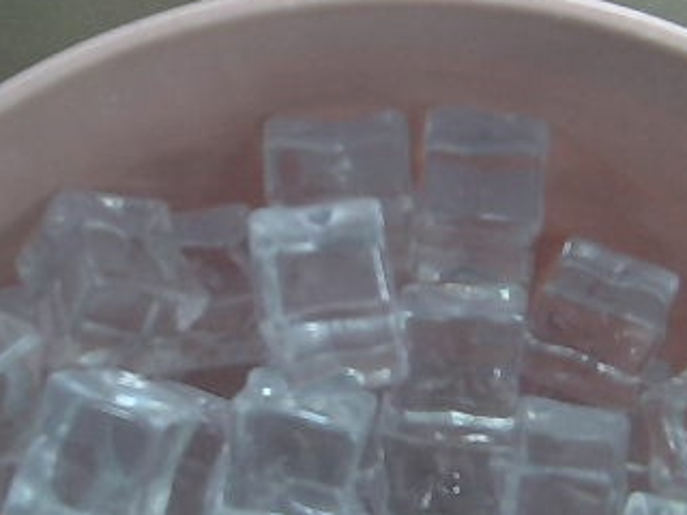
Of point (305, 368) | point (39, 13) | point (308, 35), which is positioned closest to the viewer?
point (308, 35)

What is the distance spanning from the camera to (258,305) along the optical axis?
0.528ft

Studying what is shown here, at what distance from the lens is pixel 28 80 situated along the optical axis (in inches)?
4.94

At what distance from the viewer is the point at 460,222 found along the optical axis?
0.17 metres

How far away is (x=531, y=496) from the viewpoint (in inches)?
6.72

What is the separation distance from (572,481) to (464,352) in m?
0.03

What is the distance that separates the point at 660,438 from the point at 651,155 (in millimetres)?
50

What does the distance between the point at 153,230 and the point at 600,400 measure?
8.4cm

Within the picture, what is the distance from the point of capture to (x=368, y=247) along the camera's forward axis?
6.33 inches

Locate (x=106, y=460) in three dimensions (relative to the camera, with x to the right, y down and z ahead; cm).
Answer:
(-3.8, 3.2, 15.5)

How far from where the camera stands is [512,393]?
17.1 centimetres

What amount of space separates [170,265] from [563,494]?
0.251ft

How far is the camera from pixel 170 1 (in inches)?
8.83

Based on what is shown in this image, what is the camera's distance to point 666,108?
0.490 ft

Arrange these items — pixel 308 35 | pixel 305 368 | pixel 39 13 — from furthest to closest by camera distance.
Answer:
pixel 39 13
pixel 305 368
pixel 308 35

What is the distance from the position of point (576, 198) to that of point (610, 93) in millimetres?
28

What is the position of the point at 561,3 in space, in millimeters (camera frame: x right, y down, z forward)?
(29, -34, 134)

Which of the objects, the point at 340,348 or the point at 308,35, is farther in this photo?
the point at 340,348

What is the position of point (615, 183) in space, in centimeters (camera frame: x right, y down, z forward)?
(4.5, -1.2, 16.9)

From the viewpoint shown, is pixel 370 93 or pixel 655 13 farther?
pixel 655 13

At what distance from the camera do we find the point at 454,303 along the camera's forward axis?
0.543ft

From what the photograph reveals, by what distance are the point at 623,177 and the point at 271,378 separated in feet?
0.22

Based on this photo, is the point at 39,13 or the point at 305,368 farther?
the point at 39,13
